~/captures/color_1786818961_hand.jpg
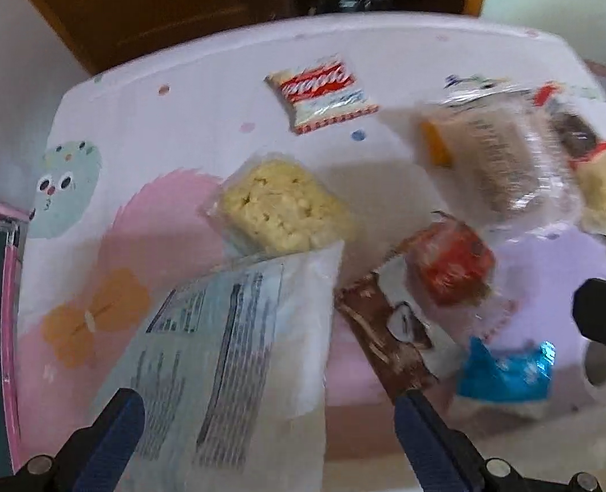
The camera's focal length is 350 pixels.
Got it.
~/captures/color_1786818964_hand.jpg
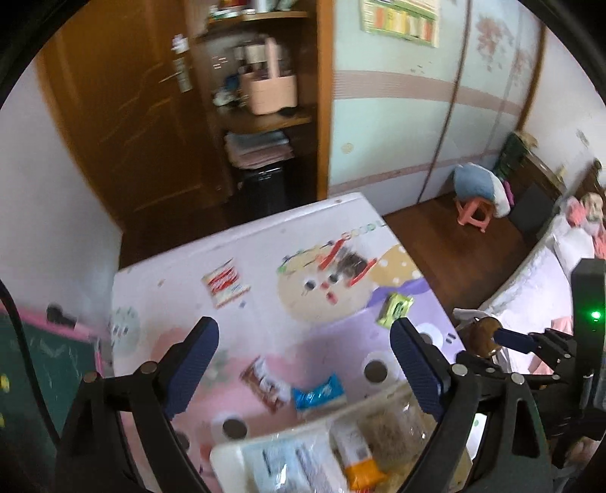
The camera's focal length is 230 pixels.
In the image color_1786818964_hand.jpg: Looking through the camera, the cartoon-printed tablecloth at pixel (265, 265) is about 45 centimetres away.
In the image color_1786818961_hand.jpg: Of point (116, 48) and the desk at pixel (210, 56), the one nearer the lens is the desk at pixel (210, 56).
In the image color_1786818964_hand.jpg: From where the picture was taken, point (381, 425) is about 25 centimetres away.
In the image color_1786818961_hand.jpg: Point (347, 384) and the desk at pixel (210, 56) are 34 centimetres apart.
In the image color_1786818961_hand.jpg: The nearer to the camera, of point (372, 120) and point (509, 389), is point (509, 389).
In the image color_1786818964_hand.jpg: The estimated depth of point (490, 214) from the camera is 123 centimetres.
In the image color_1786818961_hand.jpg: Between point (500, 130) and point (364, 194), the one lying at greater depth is point (364, 194).
